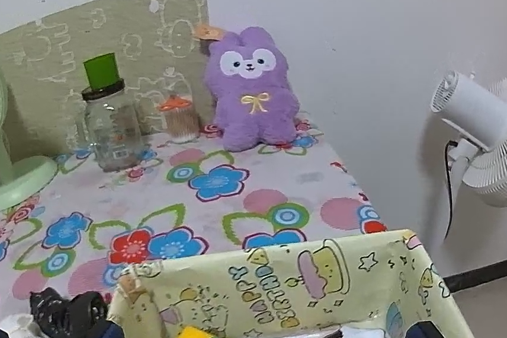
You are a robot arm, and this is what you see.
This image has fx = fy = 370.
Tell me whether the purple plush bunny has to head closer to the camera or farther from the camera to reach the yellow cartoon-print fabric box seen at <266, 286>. closer
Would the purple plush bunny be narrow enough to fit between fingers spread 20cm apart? yes
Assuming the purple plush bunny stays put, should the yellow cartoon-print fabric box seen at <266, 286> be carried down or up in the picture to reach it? up
